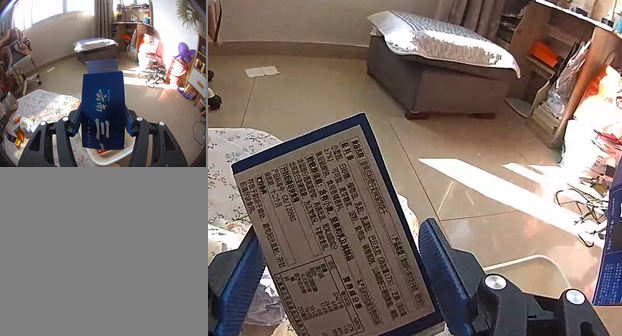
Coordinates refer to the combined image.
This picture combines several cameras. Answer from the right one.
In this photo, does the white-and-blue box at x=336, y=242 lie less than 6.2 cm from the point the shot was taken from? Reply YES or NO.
NO
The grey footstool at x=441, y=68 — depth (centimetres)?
about 115 cm
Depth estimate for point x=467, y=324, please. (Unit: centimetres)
about 7 cm
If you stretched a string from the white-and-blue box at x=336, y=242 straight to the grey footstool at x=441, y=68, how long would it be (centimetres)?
about 115 cm
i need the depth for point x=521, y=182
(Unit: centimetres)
about 110 cm
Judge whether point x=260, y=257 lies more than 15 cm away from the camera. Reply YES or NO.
NO
